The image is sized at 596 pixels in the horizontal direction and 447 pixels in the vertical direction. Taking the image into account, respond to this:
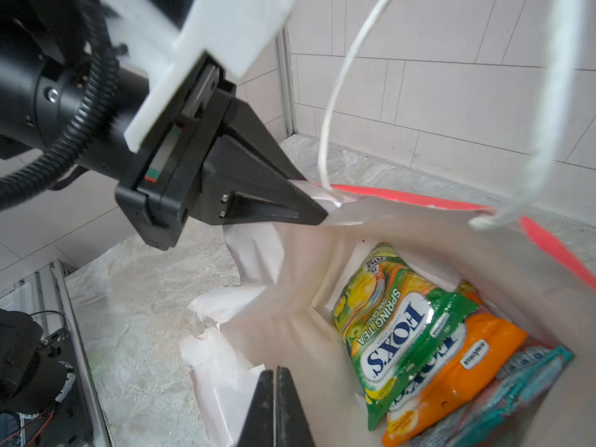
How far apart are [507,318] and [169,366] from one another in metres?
0.401

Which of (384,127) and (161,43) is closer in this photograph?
(161,43)

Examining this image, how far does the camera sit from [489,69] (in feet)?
1.550

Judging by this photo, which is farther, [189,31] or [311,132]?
[311,132]

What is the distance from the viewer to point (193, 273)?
1.523 ft

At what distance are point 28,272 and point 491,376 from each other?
2.631 ft

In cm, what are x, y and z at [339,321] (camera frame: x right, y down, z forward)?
(5.3, 12.1, 32.7)

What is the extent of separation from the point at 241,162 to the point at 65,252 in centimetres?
66.3

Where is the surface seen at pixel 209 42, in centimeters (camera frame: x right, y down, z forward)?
(-2.6, -4.9, 7.3)

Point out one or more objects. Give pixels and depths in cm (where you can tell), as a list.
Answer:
- white cord handle (327,117)
- light blue packet (525,379): 17.5 cm
- green packet (393,329): 24.9 cm
- orange packet (471,368): 18.8 cm

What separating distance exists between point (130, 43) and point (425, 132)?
61.9 centimetres

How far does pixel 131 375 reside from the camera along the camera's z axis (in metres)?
0.338

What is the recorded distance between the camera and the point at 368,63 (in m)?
0.601

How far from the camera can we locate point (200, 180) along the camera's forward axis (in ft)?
0.427

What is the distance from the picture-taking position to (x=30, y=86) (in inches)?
4.02

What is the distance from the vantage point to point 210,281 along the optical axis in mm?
447

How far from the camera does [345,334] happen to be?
0.304 m

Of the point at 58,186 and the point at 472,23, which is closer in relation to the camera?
the point at 58,186
